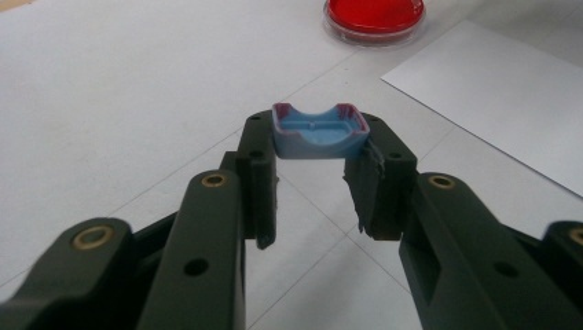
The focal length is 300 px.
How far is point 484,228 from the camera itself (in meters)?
0.060

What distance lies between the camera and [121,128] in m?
0.193

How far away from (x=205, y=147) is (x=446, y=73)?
0.170 metres

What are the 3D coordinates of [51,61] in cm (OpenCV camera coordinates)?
(-19.5, -8.5, 24.0)

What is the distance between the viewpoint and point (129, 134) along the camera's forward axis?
19.0 cm

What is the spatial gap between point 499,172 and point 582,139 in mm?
56

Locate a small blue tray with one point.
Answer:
[321,131]

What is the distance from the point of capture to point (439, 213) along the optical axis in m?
0.064

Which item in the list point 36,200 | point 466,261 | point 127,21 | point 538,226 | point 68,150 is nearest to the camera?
point 466,261

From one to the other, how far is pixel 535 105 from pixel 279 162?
0.540ft

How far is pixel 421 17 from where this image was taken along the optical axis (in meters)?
0.226

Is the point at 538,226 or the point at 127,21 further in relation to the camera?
the point at 127,21

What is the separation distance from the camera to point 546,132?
0.566ft

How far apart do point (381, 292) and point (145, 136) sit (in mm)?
161

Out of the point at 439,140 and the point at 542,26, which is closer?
the point at 439,140

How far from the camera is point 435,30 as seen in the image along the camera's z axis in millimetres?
237

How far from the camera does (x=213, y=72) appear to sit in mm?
222

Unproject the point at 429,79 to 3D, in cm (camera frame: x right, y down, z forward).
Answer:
(9.5, -5.9, 20.4)
